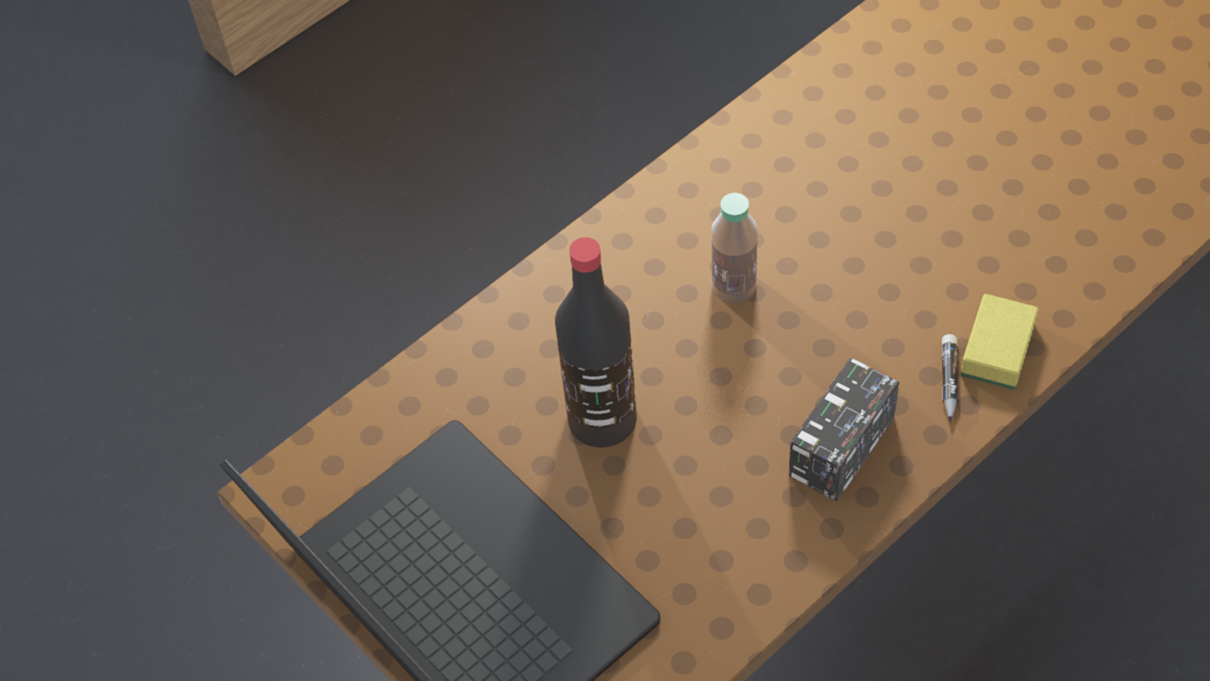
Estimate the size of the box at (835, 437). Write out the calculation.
True size ~ 14.2 cm
Opposite edges: (804, 484), (880, 373)
Size in pixels = sqrt((880 - 804)**2 + (484 - 373)**2) = 135 px
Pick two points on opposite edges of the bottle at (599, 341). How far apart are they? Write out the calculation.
True size ~ 7.4 cm
Opposite edges: (557, 345), (630, 339)
Size in pixels = sqrt((630 - 557)**2 + (345 - 339)**2) = 73 px
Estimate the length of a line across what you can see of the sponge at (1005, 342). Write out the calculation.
True size ~ 6.2 cm
Opposite edges: (971, 333), (1027, 349)
Size in pixels = sqrt((1027 - 971)**2 + (349 - 333)**2) = 58 px
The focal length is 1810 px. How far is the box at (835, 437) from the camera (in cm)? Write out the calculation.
Distance = focal length * true size / size in pixels = 1810 * 14.2 / 135 = 190.4 cm
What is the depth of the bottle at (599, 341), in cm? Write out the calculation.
Distance = focal length * true size / size in pixels = 1810 * 7.4 / 73 = 183.5 cm
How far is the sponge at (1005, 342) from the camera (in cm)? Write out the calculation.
Distance = focal length * true size / size in pixels = 1810 * 6.2 / 58 = 193.5 cm
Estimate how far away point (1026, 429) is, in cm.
278.1
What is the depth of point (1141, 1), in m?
2.306
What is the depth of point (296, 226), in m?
3.092
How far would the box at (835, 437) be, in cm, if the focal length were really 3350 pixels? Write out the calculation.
Distance = focal length * true size / size in pixels = 3350 * 14.2 / 135 = 352.4 cm
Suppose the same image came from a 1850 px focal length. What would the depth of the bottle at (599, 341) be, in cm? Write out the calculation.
Distance = focal length * true size / size in pixels = 1850 * 7.4 / 73 = 187.5 cm
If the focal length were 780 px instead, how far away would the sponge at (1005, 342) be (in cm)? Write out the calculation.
Distance = focal length * true size / size in pixels = 780 * 6.2 / 58 = 83.4 cm
